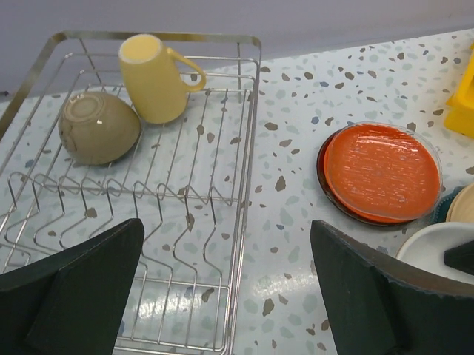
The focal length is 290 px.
> Does a move to the right take the gripper away from the orange plate at [381, 173]?
(1) Yes
(2) No
2
> Hey, in this wrist-cam shot, is the orange plate at [381, 173] down or up from the cream mug?
(1) down
(2) up
1
> Is the cream mug to the right or left of the gripper in the image?
(1) left
(2) right
1
> fingertips past the cream mug after moving the gripper 550 millimeters forward?
(1) Yes
(2) No
1
> Direction check: does moving the tan bowl at [99, 126] to the orange plate at [381, 173] mean going left or right in the image?
(1) left
(2) right
2
